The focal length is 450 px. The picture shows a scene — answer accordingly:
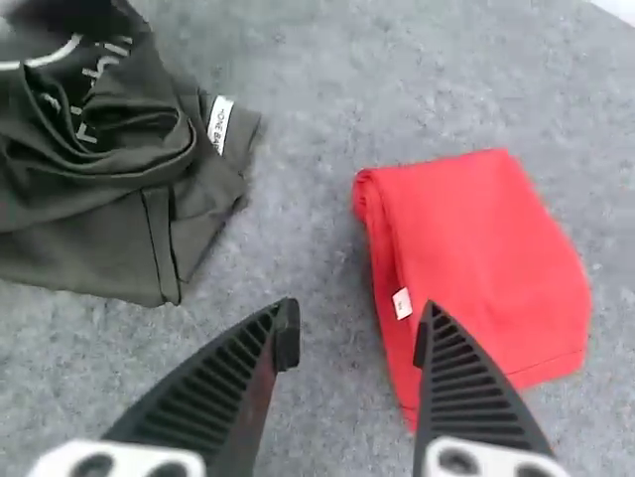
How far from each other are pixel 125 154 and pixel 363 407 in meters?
0.196

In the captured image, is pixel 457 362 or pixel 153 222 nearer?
pixel 457 362

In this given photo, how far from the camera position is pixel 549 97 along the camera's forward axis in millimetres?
393

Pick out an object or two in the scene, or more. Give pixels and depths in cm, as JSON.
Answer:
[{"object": "red shirt", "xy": [467, 257], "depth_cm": 28.2}]

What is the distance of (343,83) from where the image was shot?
1.047 feet

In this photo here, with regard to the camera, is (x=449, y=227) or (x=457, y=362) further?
(x=449, y=227)

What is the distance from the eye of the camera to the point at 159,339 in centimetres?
24.1

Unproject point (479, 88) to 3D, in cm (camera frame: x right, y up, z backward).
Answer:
(12.5, 12.2, -36.6)

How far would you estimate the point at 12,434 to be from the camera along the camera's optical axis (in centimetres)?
21.0

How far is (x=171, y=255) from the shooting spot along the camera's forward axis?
23.4 centimetres

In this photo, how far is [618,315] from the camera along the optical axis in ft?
1.206

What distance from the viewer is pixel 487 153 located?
0.338m

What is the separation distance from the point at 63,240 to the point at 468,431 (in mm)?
207

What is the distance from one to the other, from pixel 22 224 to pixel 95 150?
50 millimetres

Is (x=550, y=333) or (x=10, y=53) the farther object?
(x=550, y=333)

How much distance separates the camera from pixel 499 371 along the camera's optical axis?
97 mm

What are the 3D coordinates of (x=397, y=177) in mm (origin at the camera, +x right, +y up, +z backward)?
(45, 39, -282)

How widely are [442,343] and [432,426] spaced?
0.029 m
